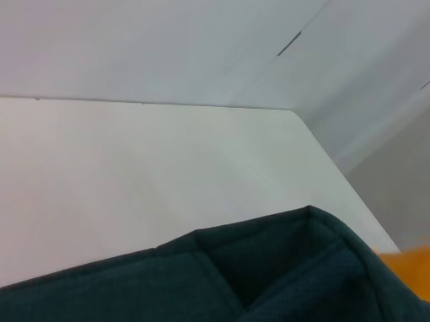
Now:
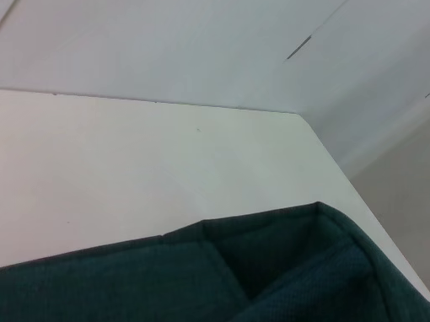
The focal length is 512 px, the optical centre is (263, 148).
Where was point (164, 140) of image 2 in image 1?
[156, 147]
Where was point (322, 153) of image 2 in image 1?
[316, 151]
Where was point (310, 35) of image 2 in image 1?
[300, 35]
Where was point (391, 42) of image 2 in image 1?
[382, 37]
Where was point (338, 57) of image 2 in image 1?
[329, 55]
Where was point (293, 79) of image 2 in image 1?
[285, 79]
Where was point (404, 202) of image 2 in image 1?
[400, 194]
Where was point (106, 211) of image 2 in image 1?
[98, 225]
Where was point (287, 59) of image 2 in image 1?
[277, 59]
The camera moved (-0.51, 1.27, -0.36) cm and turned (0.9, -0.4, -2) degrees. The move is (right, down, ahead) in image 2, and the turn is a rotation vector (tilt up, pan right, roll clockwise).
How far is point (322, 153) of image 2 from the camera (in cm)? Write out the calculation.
Same point in image 1: (316, 151)
Lens distortion: small
With the camera's turn undone = (316, 151) rotated by (-0.9, 0.4, 2) degrees = (319, 161)
Disparity in y = 161 − 153 = 8 px, too small to triangulate
Depth ≈ 87.6 cm
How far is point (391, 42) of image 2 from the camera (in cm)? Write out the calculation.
Same point in image 1: (382, 37)
Lens distortion: small
With the camera's turn undone = (382, 37) rotated by (-0.9, 0.4, 2) degrees = (389, 49)
Disparity in y = 49 − 42 = 7 px, too small to triangulate
Depth ≈ 85.2 cm
